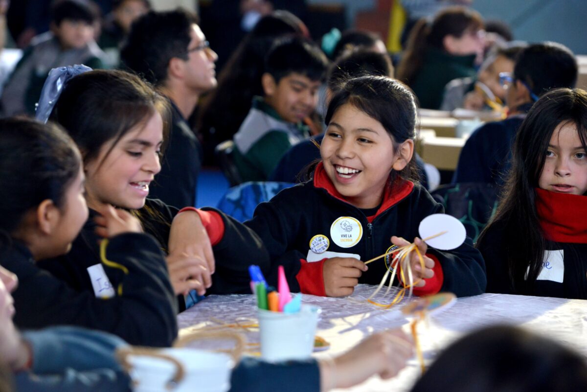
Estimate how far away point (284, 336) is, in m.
2.46
